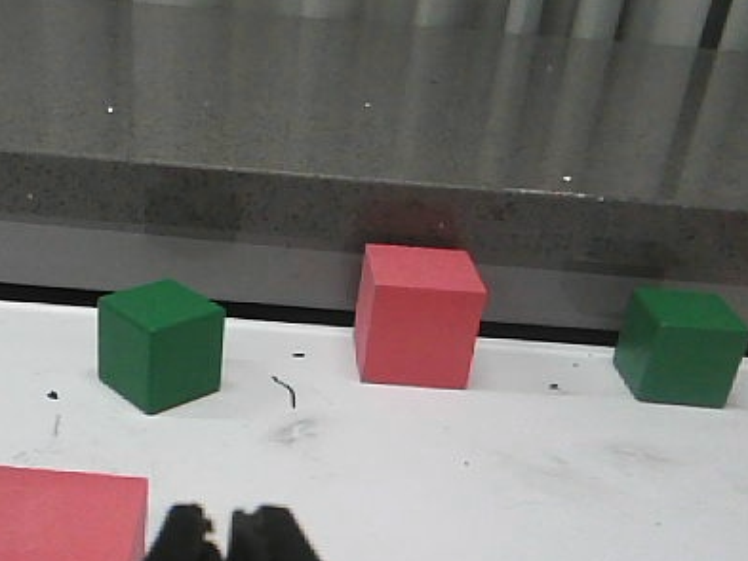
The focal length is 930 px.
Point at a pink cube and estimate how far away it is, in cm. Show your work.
Location: (421, 299)
Edge pixels: (416, 384), (425, 247)
Size in pixels = sqrt((425 - 416)^2 + (384 - 247)^2) = 137 px
True size ≈ 7.9 cm
Depth = focal length * true size / size in pixels = 930 * 7.9 / 137 = 53.6 cm
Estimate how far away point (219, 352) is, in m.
0.487
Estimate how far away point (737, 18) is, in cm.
107.8
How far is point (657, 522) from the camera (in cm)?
42.5
